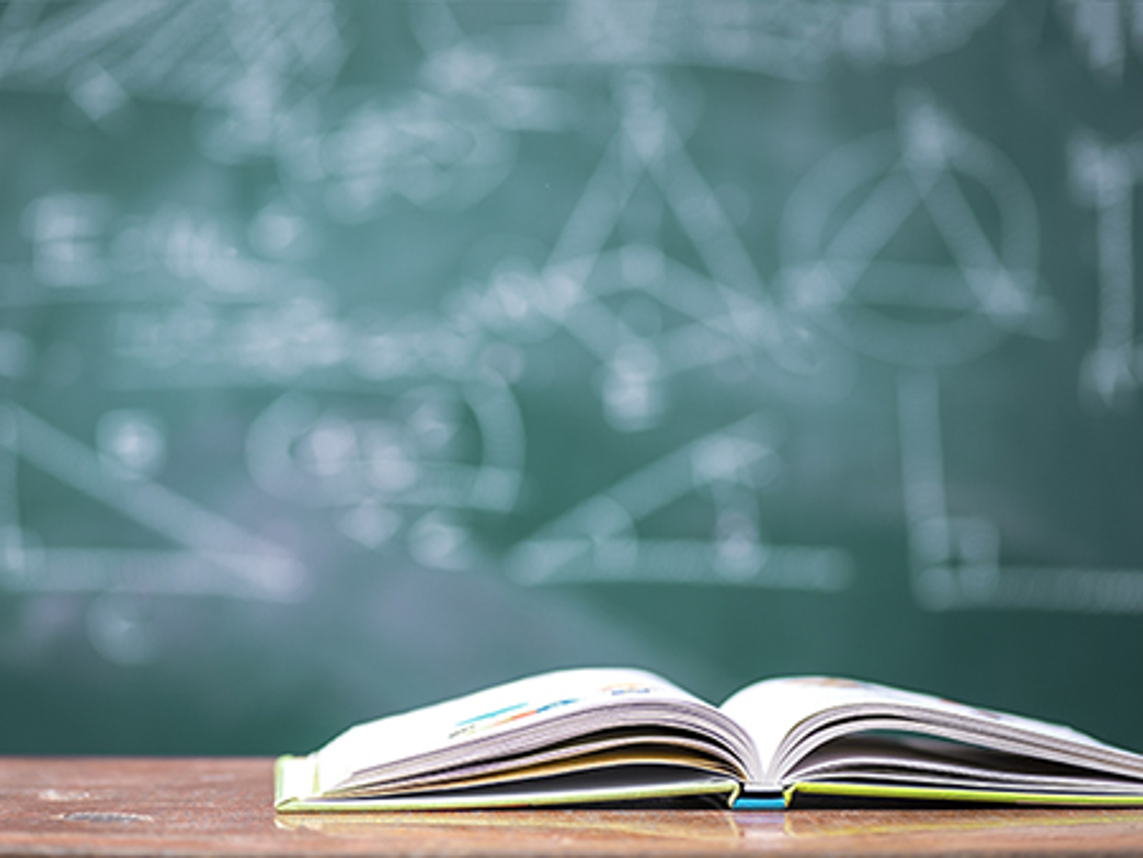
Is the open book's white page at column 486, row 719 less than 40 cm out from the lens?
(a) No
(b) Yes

a

